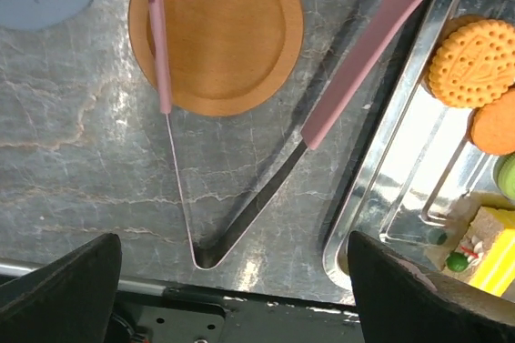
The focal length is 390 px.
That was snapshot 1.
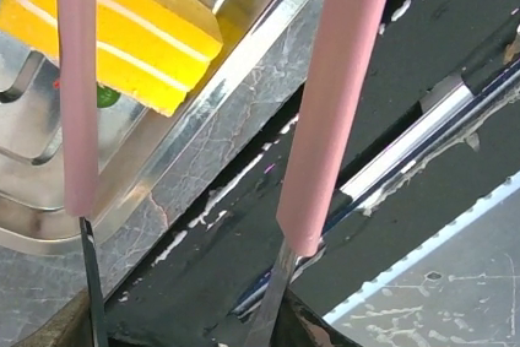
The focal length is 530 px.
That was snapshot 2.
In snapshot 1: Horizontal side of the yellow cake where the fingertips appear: left
